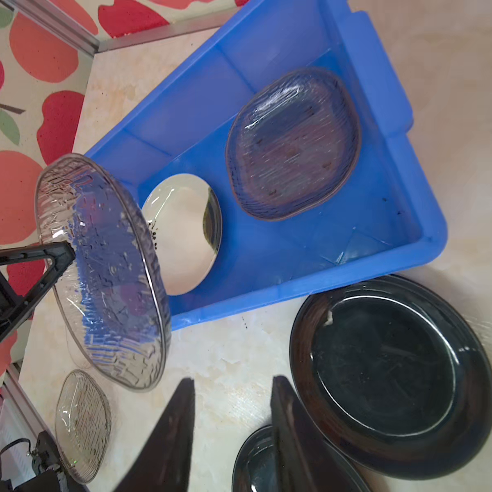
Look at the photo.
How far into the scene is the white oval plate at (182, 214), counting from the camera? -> 38.3 centimeters.
